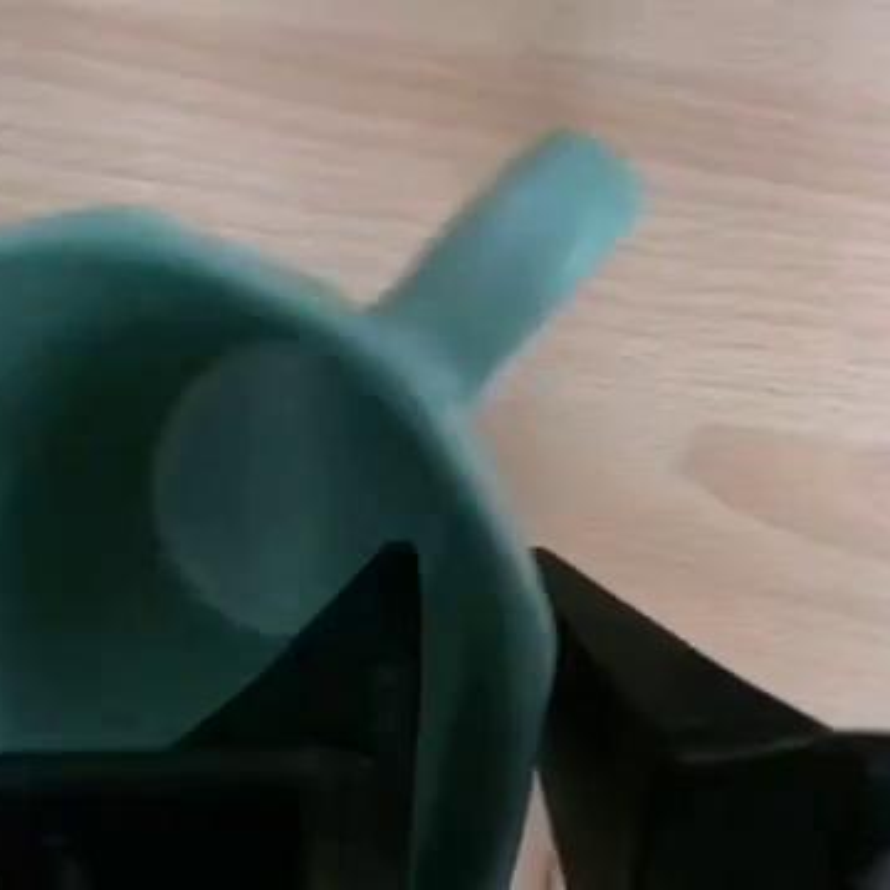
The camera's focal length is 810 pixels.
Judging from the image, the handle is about 6.6 centimeters long.
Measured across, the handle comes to 3.2 centimeters.
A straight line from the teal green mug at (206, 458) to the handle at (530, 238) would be 8.9 centimeters long.
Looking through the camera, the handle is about 18.5 centimeters away.
